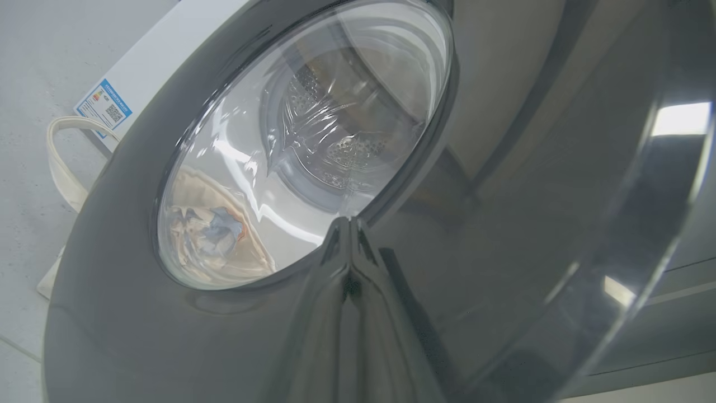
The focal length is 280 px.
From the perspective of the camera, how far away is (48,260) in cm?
42.4

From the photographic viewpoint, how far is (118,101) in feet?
1.519

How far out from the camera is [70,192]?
339 mm

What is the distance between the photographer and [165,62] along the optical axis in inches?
16.53

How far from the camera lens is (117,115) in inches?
18.72

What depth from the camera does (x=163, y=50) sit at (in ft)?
1.350

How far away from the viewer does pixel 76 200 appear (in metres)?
0.343

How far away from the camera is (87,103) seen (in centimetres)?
47.3

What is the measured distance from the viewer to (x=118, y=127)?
49.1cm
